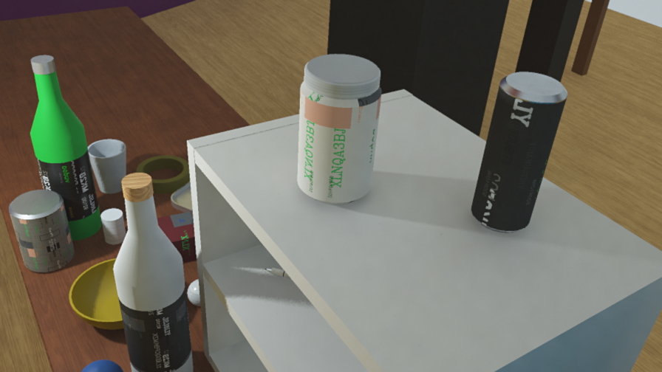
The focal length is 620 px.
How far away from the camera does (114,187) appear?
44.14 inches

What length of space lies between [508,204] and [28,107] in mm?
1210

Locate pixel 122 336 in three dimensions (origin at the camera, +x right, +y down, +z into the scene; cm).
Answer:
(-28.8, 20.9, 85.0)

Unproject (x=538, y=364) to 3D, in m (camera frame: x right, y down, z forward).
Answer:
(0.154, 0.133, 0.456)

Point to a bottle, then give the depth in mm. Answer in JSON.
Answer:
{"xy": [151, 287], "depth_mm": 673}

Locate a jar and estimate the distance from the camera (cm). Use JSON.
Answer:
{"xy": [338, 128], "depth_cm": 51.7}

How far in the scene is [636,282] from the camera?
50.1 cm

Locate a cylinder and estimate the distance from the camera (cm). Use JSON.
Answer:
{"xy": [113, 226], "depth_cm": 99.0}

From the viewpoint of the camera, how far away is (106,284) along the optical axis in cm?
91.2

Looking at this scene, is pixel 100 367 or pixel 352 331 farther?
pixel 100 367

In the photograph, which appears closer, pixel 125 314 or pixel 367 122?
pixel 367 122

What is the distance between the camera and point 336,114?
1.674 ft

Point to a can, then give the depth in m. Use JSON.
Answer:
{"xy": [517, 150], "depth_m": 0.497}

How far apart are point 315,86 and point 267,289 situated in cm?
27.9

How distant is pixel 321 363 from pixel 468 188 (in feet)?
0.743

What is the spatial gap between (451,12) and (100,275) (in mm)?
1822

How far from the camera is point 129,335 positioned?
72.4 centimetres

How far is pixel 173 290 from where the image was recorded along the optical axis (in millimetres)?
695

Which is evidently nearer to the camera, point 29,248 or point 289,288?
point 289,288

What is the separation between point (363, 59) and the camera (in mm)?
543

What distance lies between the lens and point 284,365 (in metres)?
0.607
